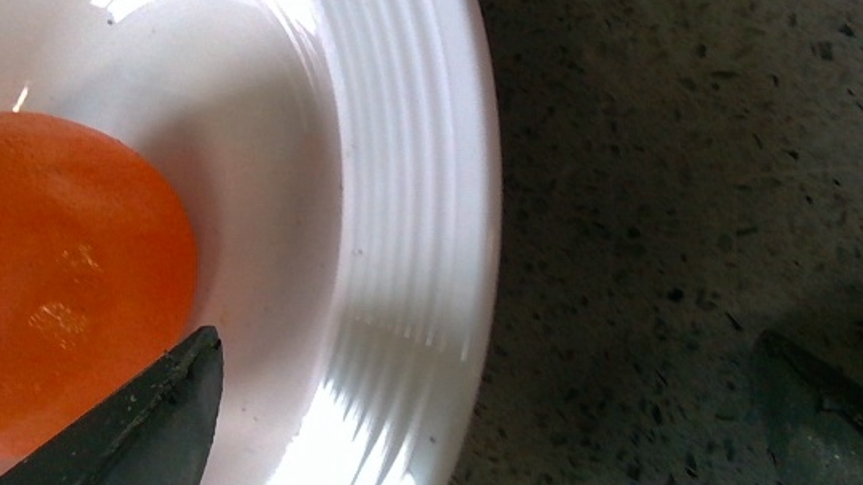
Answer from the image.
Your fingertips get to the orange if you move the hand 77 mm left, 5 mm up and 21 mm forward.
